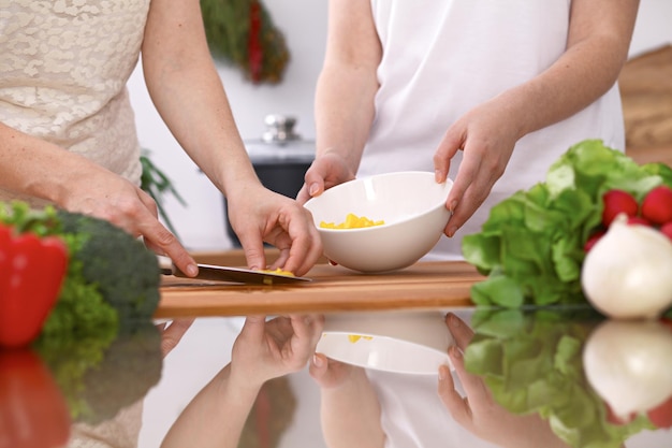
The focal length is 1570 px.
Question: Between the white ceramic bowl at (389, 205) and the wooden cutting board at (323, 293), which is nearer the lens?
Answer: the wooden cutting board

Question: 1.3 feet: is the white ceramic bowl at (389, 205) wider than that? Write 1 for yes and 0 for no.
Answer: 0

